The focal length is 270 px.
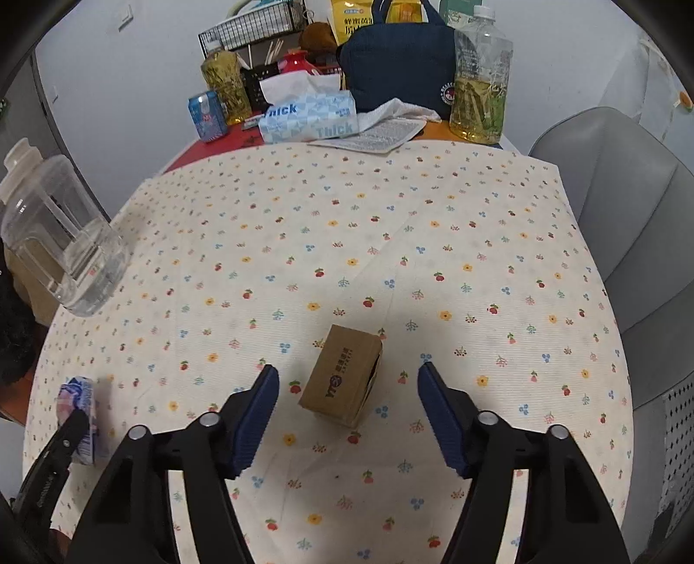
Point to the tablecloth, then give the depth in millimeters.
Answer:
(434, 208), 228 millimeters

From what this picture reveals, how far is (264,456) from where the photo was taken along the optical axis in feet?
0.424

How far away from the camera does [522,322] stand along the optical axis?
159 mm

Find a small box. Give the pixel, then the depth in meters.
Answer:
(343, 382), 0.121 meters

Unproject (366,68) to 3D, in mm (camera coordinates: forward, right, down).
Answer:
(318, 32, -376)

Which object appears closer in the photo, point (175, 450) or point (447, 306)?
point (175, 450)

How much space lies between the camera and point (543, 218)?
0.715 feet

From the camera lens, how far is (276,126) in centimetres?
30.7

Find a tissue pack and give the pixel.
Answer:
[85,395]

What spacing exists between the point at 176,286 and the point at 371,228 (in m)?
0.185

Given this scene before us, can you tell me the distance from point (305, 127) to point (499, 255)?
29.5cm

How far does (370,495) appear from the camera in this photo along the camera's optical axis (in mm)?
113

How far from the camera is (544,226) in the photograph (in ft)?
0.692

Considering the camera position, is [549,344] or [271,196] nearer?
[549,344]

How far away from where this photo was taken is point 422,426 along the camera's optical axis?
0.132 meters

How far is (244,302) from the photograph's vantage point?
191 mm

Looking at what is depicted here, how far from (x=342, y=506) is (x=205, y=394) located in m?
0.112

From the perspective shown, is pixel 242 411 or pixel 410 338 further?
pixel 410 338

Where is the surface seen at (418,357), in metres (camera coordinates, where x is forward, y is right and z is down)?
(0.156, 0.044, 0.037)

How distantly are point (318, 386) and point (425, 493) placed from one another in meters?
0.085

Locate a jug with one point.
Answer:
(57, 234)
